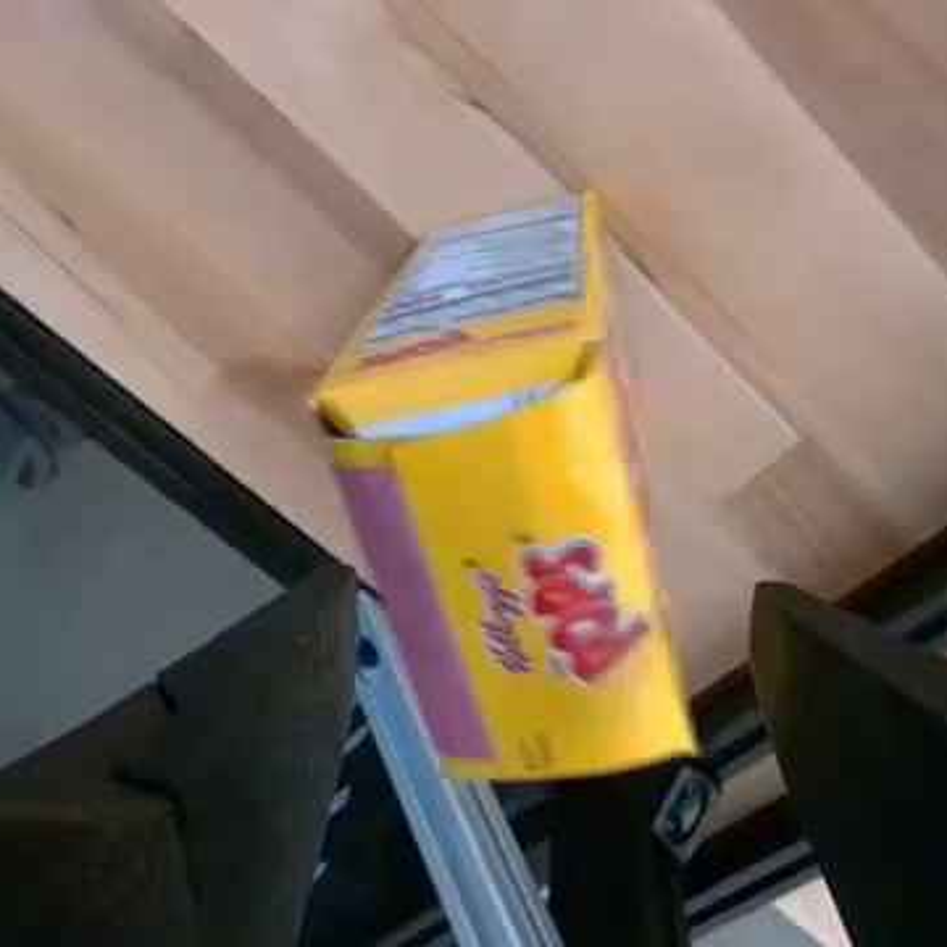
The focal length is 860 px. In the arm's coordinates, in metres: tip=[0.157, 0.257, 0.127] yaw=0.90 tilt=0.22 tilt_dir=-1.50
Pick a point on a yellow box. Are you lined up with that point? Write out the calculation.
Yellow box: at (514, 501)
Spot straight below the gripper: (564, 581)
Error right in the image ~ -0.008 m
Error up in the image ~ 0.012 m
Image right, in the arm's axes = (cos(yaw), sin(yaw)) = (cos(0.90), sin(0.90)) = (0.622, 0.783)
Image up, in the arm's axes = (-sin(yaw), cos(yaw)) = (-0.783, 0.622)
Move = error right * image right + error up * image up = -0.008 * (0.622, 0.783) + 0.012 * (-0.783, 0.622) = (-0.014, 0.001) m
Target = tip + move = (0.157, 0.257) + (-0.014, 0.001) = (0.143, 0.258) m
Distance to move = sqrt((-0.014)**2 + 0.001**2) = 0.014 m
Lined up (within 0.02 m)? 0.014 < 0.02, so yes
